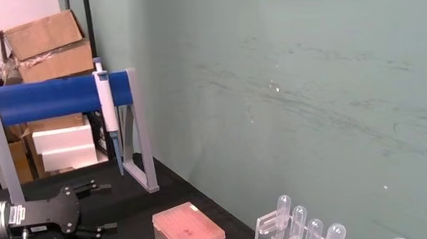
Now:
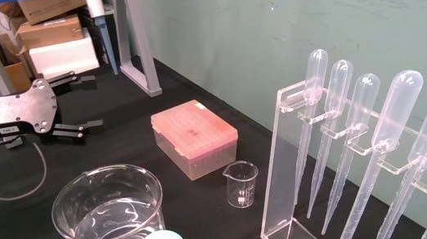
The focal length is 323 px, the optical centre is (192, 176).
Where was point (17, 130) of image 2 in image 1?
[45, 229]
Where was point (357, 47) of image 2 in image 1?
[321, 160]
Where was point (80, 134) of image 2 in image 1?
[98, 235]
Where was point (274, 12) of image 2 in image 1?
[254, 124]
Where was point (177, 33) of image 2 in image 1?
[169, 128]
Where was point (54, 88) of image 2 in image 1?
[77, 194]
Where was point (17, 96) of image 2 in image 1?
[48, 200]
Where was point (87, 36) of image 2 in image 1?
[87, 123]
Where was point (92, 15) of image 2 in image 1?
[108, 129]
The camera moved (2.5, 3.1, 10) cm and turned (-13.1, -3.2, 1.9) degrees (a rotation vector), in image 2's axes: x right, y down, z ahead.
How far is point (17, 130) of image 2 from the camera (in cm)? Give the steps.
Match in image 1: (45, 229)
Lens distortion: small
Without the rotation = (45, 229) rotated by (13.1, 3.2, -1.9) degrees = (69, 159)
Disparity in x = 69 - 17 = 52 px
Pixels from centre = 69 - 192 = -123 px
Depth = (focal length * move right - pixels from centre * move ahead) / disparity = (323 * 2.5 - (-123) * 10) / 52 = (807.5 - (-1230)) / 52 = 2037.5 / 52 = 39.2 cm
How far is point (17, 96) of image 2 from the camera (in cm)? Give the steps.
Match in image 1: (48, 200)
Lens distortion: small
Without the rotation = (48, 200) rotated by (13.1, 3.2, -1.9) degrees = (68, 130)
Disparity in x = 68 - 17 = 51 px
Pixels from centre = 68 - 192 = -124 px
Depth = (focal length * move right - pixels from centre * move ahead) / disparity = (323 * 2.5 - (-124) * 10) / 51 = (807.5 - (-1240)) / 51 = 2047.5 / 51 = 40.1 cm
